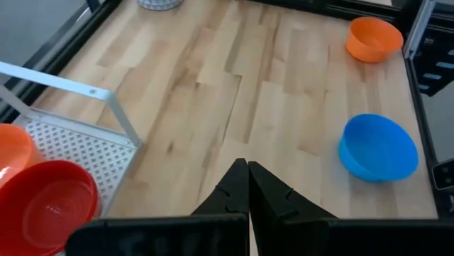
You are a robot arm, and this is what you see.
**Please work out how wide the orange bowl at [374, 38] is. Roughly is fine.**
approx. 0.12 m

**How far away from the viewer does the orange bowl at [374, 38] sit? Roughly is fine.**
approx. 0.56 m

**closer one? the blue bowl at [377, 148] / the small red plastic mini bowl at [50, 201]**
the small red plastic mini bowl

